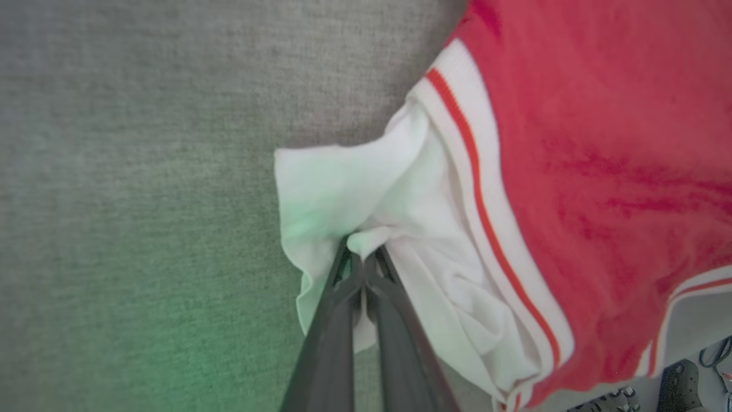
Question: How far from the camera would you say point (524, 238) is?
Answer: Point (524, 238) lies at roughly 0.105 meters from the camera.

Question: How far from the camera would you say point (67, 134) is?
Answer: Point (67, 134) lies at roughly 0.065 meters from the camera.

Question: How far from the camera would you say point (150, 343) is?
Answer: Point (150, 343) lies at roughly 0.078 meters from the camera.

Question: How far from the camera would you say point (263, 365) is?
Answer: Point (263, 365) lies at roughly 0.090 meters from the camera.

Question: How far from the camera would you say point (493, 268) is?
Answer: Point (493, 268) lies at roughly 0.102 meters from the camera.

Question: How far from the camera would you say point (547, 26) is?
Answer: Point (547, 26) lies at roughly 0.097 meters from the camera.

